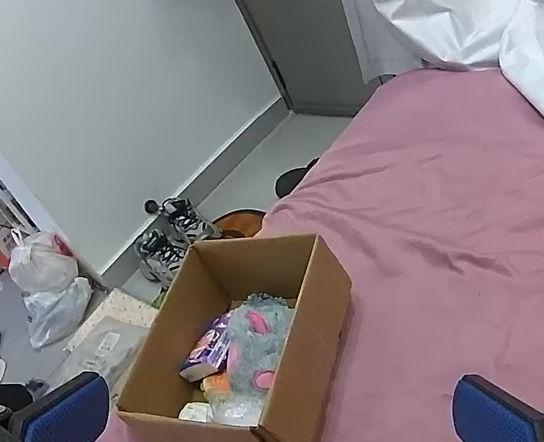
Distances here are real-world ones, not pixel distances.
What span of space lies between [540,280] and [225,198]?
1.306m

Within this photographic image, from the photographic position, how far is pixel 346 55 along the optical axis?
1562 millimetres

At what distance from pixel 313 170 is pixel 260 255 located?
0.236m

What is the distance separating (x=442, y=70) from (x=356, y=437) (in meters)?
0.573

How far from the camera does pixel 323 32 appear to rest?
5.121ft

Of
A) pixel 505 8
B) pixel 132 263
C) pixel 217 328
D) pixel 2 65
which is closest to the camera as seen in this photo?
pixel 217 328

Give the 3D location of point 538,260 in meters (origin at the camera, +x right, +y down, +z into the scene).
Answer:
(0.247, 0.035, 0.455)

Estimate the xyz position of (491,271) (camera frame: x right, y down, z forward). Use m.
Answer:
(0.205, 0.046, 0.471)

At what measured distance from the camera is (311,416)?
1.369ft

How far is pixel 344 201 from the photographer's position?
649 millimetres

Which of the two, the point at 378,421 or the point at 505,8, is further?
the point at 505,8

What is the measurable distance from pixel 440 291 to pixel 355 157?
0.872 feet

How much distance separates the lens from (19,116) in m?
1.292

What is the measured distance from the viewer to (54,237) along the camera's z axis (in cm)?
147.5

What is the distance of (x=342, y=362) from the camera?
18.83 inches

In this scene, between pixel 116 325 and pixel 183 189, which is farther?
pixel 183 189

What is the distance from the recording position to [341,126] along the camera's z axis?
5.619 ft

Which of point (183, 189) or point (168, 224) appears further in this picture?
point (183, 189)

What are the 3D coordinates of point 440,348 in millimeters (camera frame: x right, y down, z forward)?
(145, 108, 438)

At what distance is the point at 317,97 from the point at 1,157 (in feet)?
3.381

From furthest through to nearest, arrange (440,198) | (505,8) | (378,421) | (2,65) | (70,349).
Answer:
(70,349) → (2,65) → (505,8) → (440,198) → (378,421)

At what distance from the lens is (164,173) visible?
1.627m

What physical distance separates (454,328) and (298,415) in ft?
0.521
